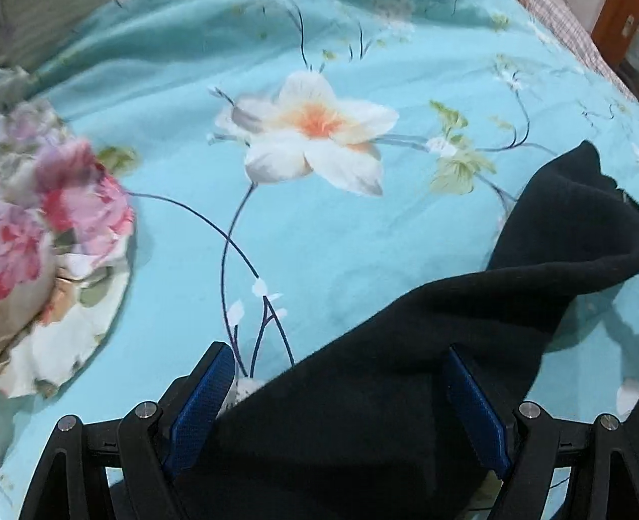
the surface at (x=339, y=344) observed depth: 12.1 cm
the bedspread at (x=193, y=176) range from camera: 16.6 cm
the surface at (x=213, y=147) range from camera: 17.5 cm
further back: the surface at (x=518, y=110) or the surface at (x=227, y=169): the surface at (x=518, y=110)
